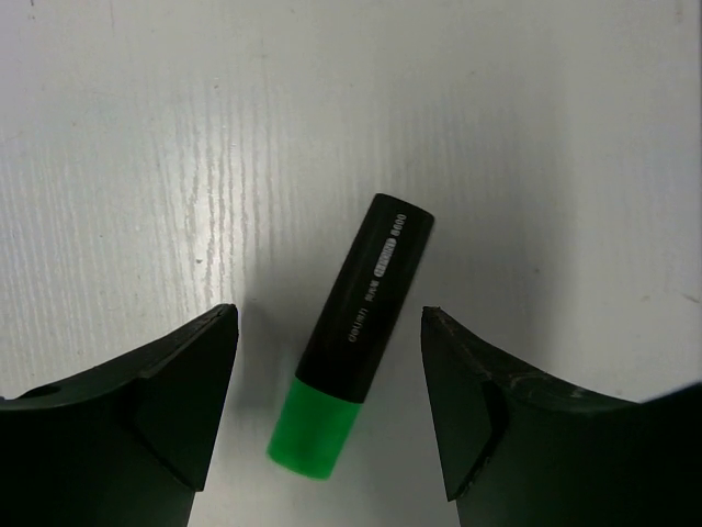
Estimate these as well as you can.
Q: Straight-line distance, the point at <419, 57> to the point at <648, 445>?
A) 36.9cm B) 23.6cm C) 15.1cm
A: C
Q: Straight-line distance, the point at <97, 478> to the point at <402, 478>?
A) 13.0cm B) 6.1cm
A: A
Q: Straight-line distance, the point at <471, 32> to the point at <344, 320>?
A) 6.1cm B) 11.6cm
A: B
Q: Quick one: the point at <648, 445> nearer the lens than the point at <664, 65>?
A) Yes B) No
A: A
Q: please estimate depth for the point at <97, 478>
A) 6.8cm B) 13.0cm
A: A
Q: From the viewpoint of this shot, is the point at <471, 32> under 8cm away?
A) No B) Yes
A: A
